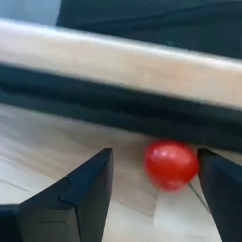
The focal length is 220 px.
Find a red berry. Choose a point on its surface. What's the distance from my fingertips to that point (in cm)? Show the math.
Where the fingertips would meet: at (161, 158), depth ≈ 10.9 cm
Red berry: at (171, 165), depth ≈ 10.3 cm
Forward = object depth − fingertip depth = 10.3 − 10.9 = -0.6 cm
Right of the fingertips ≈ 0.4 cm
Down from the fingertips ≈ 0.2 cm
Total distance = √(forward² + right² + down²) = √((-0.6)² + 0.4² + 0.2²) = 0.7 cm
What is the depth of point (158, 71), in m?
0.112
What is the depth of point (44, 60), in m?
0.119
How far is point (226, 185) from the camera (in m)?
0.079
